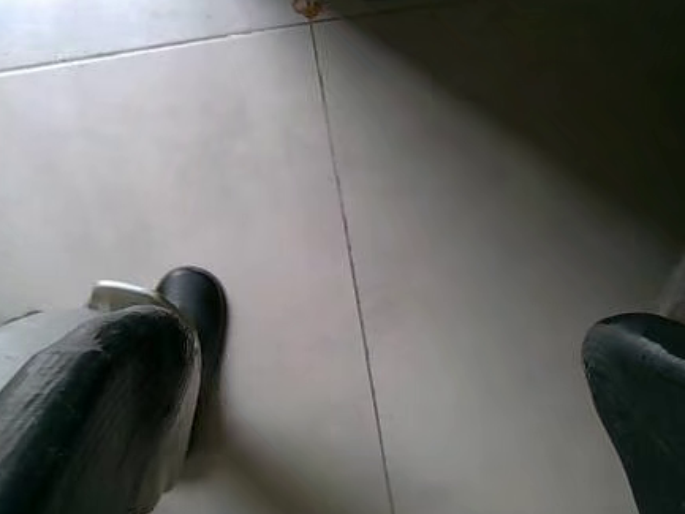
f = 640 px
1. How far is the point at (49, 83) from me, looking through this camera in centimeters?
Approx. 56.1 centimetres
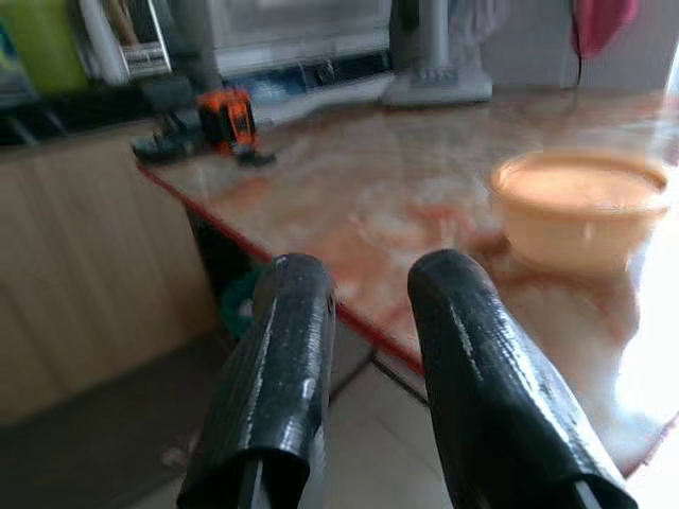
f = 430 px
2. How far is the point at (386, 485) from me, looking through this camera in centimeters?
Approx. 86.6 centimetres
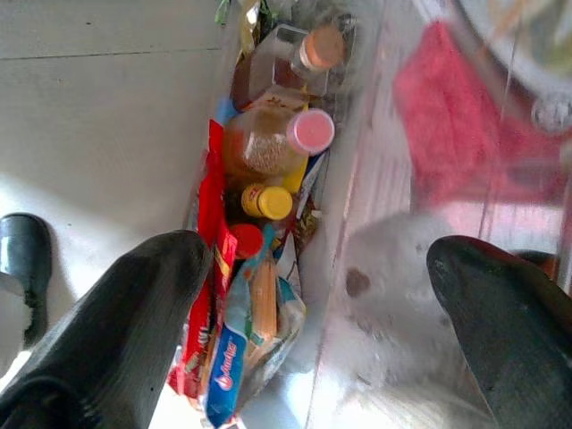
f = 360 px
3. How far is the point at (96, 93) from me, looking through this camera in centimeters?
Approx. 55.4 centimetres
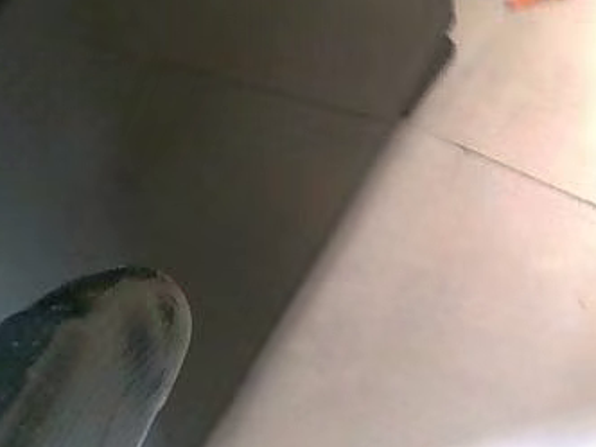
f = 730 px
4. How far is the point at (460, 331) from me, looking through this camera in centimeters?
Approx. 75.6 centimetres
